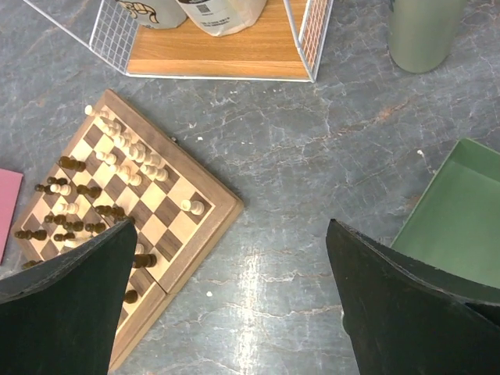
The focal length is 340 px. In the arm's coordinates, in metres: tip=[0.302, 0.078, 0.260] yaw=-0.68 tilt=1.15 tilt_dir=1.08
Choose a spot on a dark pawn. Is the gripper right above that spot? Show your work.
Dark pawn: pixel (144, 261)
Where the gripper would land: (321, 249)
Error right in the picture ≈ -0.209 m
Error up in the picture ≈ -0.010 m
Picture right, in the arm's axes = (cos(yaw), sin(yaw)) = (cos(-0.68), sin(-0.68)) = (0.778, -0.629)
Picture up, in the arm's axes = (-sin(yaw), cos(yaw)) = (0.629, 0.778)
Move = error right · picture right + error up · picture up = -0.209 · (0.778, -0.629) + (-0.010) · (0.629, 0.778) = (-0.169, 0.124) m
New position = tip + move = (0.302, 0.078) + (-0.169, 0.124) = (0.133, 0.202) m
Distance to move = √((-0.169)² + 0.124²) = 0.210 m
Lined up (within 0.02 m)? 0.210 ≥ 0.02, so no
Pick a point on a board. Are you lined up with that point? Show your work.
Board: pixel (179, 234)
Where the gripper would land: (321, 249)
Error right in the picture ≈ -0.168 m
Error up in the picture ≈ 0.022 m
Picture right, in the arm's axes = (cos(yaw), sin(yaw)) = (cos(-0.68), sin(-0.68)) = (0.778, -0.629)
Picture up, in the arm's axes = (-sin(yaw), cos(yaw)) = (0.629, 0.778)
Move = error right · picture right + error up · picture up = -0.168 · (0.778, -0.629) + 0.022 · (0.629, 0.778) = (-0.117, 0.123) m
New position = tip + move = (0.302, 0.078) + (-0.117, 0.123) = (0.185, 0.201) m
Distance to move = √((-0.117)² + 0.123²) = 0.170 m
Lined up (within 0.02 m)? 0.170 ≥ 0.02, so no
